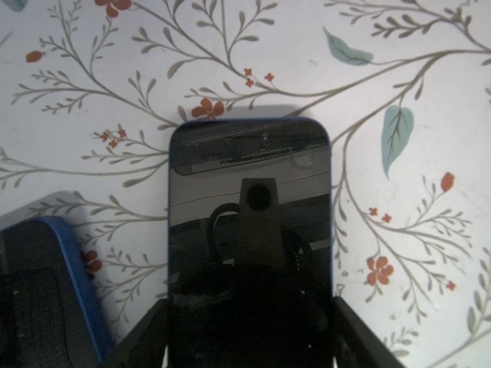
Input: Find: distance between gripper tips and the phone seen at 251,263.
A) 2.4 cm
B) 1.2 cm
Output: A
